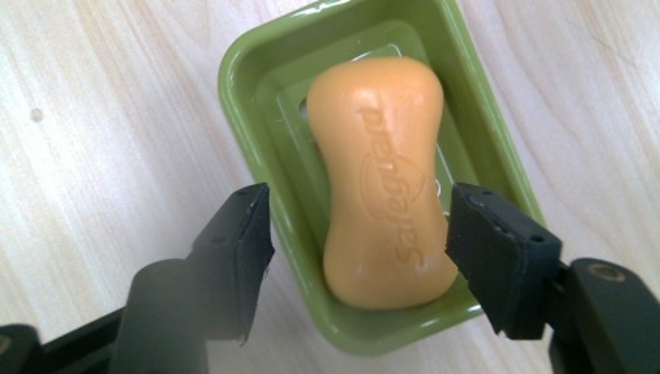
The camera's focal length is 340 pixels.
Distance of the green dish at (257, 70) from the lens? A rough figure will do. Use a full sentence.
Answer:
The z-distance from the camera to the green dish at (257, 70) is 0.14 metres.
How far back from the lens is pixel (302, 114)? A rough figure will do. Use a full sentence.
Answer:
The distance from the camera to pixel (302, 114) is 0.15 metres.
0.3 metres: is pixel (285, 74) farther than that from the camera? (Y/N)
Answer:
N.
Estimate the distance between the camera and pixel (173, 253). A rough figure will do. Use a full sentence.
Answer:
Judging by eye, pixel (173, 253) is 0.16 metres from the camera.
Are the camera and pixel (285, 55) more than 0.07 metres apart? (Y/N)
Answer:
Y.
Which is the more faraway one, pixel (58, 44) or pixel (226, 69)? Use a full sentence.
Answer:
Comparing how far pixel (58, 44) and pixel (226, 69) are from the camera, the farther is pixel (58, 44).
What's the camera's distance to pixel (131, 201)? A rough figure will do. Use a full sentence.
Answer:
Looking through the camera, pixel (131, 201) is about 0.16 metres away.
